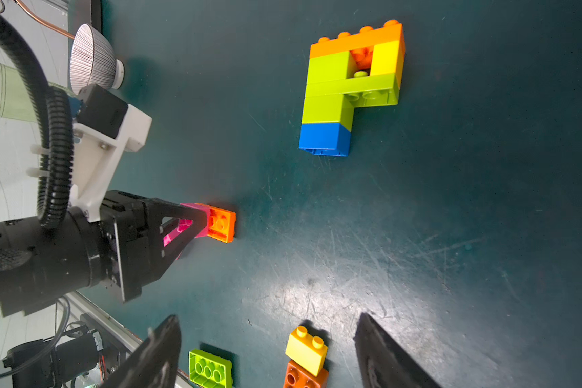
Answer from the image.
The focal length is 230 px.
Operator: Tell me the gap between the fingertips and the yellow brick at pixel column 306, row 350. (in mm)
Robot: 134
Operator: How far left or right of the fingertips is the blue brick at pixel column 324, row 137 in mm? Positive means right.
Robot: 45
Operator: up/down in my cam frame to face the blue brick at pixel column 324, row 137
Robot: up
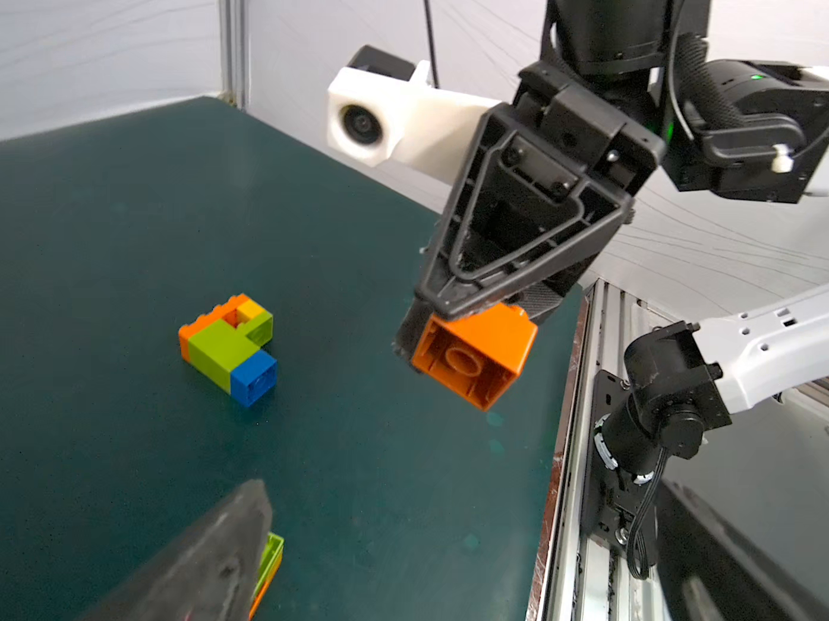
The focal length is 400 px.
Operator: Tell me the gap between the fingertips and the orange lego brick at pixel column 477, row 356. (in mm)
Robot: 37
Operator: How far left or right of the fingertips is the lime-and-blue build in mm? Count right as positive.
Robot: -203
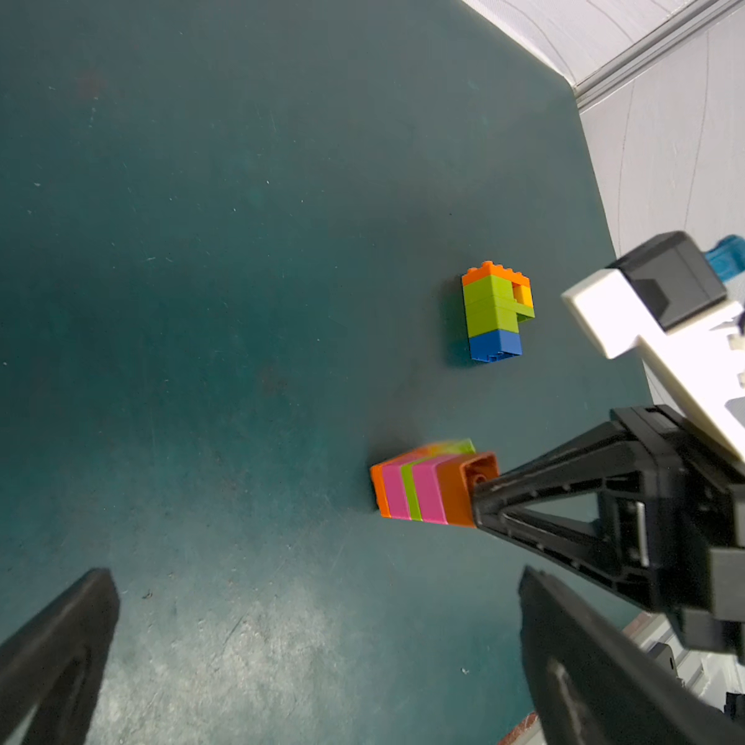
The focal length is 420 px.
Operator: Tell me the gap between the fingertips and the lime-and-blue build. (in mm)
Robot: 320
Operator: How far left or right of the fingertips is the blue brick at pixel column 499, row 345 in mm? Use signs: + is right.
Robot: 149
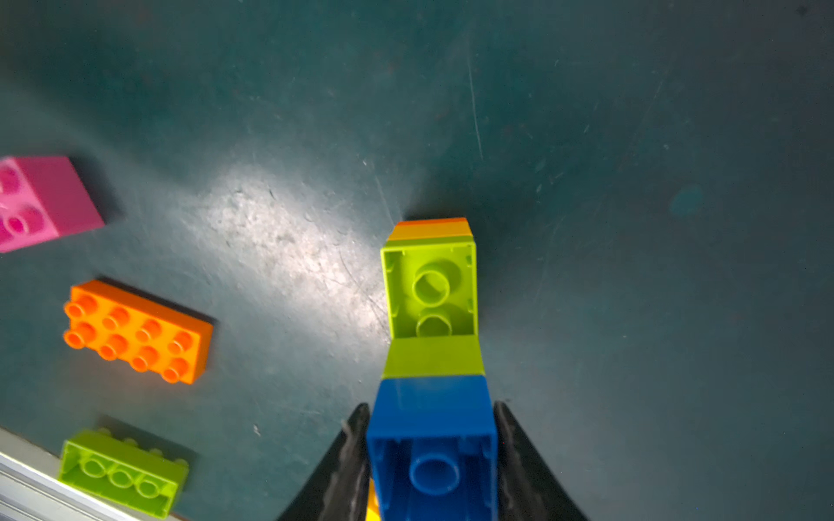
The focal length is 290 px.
Operator: Tell me the gap between the fingertips and the blue lego brick at pixel column 432, row 435. (in mm)
Robot: 29
Operator: How far left or right of the fingertips is the orange brick at pixel column 430, row 229 in mm? Count right as positive.
Robot: 1
